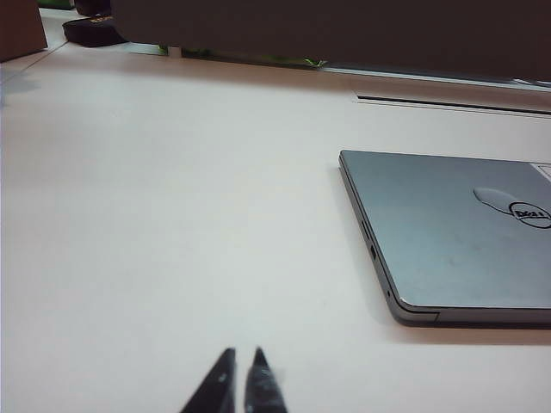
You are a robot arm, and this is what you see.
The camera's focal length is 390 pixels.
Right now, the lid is 272 mm from the gripper tips.
